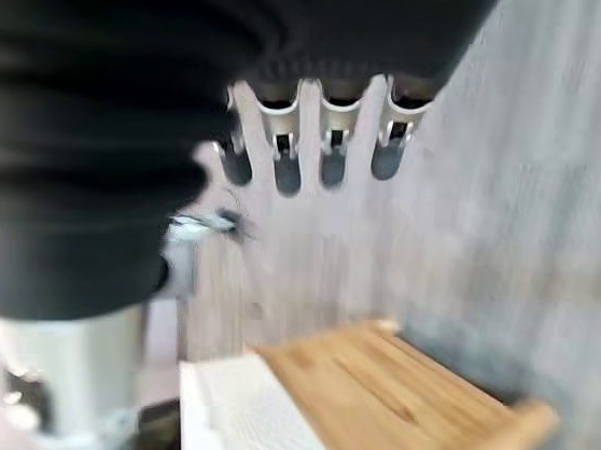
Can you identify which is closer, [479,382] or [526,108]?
[526,108]

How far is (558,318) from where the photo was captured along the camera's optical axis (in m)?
0.552

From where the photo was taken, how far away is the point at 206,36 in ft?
0.201

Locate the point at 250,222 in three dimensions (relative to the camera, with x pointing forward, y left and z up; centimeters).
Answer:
(134.8, 20.0, 1.0)

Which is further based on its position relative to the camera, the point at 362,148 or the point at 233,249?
the point at 233,249

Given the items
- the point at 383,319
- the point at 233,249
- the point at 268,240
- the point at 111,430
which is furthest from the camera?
the point at 233,249

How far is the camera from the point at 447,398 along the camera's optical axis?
55.0 cm

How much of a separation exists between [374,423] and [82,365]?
0.471 metres

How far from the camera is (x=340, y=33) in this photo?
2.93 inches

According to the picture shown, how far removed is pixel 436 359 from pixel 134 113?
80.1 cm

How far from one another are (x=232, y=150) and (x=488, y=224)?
61.5 cm

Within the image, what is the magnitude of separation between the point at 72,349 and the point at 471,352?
0.720 meters

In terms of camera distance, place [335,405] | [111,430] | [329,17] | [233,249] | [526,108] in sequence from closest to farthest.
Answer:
[329,17] → [111,430] → [335,405] → [526,108] → [233,249]

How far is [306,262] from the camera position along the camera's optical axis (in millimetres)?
1070

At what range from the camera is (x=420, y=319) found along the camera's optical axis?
75.5cm

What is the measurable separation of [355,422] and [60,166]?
20.72 inches

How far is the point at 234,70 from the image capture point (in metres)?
0.070

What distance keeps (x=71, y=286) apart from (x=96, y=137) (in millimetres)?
63

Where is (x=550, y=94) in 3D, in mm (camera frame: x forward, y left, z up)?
(543, -393, 205)

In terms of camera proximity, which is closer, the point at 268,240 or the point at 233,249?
the point at 268,240

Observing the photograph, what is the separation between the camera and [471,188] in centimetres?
65.0

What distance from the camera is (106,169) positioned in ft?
0.220

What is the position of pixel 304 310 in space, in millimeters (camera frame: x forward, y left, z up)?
(1100, -12, -280)
